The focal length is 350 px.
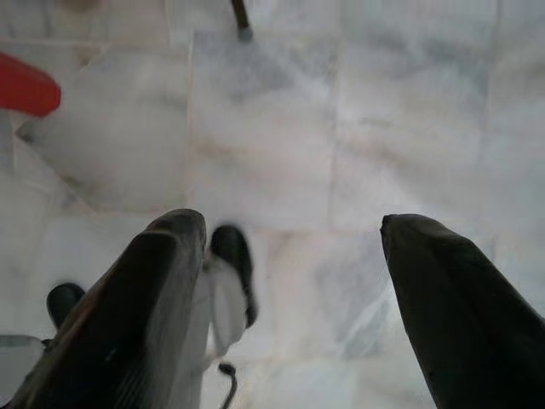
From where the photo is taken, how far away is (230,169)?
62.6cm

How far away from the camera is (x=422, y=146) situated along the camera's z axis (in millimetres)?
635

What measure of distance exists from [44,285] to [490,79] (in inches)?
35.62

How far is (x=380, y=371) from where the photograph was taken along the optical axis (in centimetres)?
65.8

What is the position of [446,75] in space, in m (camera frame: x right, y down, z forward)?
(0.322, -0.233, 0.625)

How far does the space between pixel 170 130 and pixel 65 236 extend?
0.272 meters

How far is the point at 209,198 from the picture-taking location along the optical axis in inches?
24.76

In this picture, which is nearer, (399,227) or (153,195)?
(399,227)

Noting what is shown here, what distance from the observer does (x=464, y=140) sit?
2.089 feet

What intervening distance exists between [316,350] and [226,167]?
0.383m

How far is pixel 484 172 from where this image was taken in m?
0.643

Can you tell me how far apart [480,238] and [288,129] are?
423 mm

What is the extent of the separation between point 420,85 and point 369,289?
0.388 metres

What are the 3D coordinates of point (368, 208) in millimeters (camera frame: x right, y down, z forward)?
(180, 11, 638)

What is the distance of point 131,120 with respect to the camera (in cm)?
61.4

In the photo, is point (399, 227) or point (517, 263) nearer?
point (399, 227)

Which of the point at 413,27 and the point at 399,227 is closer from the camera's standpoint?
the point at 399,227

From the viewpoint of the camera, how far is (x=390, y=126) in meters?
0.629

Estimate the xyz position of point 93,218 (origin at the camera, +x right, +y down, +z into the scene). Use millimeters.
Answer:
(-324, 30, 625)

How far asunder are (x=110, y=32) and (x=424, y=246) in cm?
68.5

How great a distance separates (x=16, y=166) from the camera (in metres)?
0.614
